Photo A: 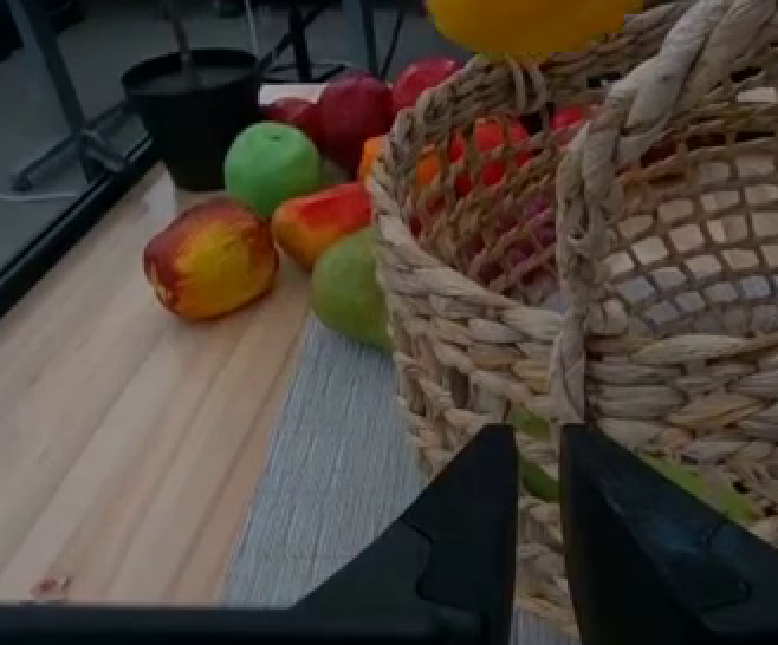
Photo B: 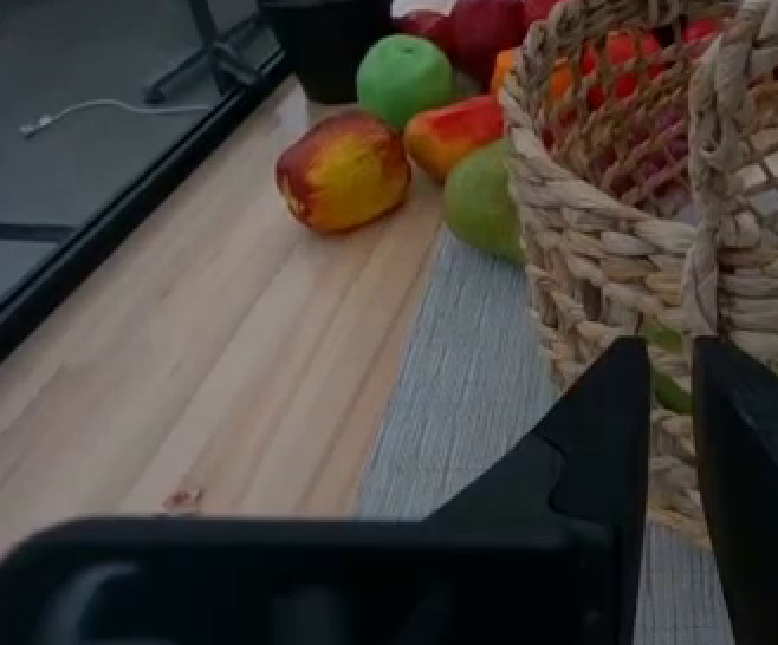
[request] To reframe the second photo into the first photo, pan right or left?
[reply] right
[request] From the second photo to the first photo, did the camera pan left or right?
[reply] right
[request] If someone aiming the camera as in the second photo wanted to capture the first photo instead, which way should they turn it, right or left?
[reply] right
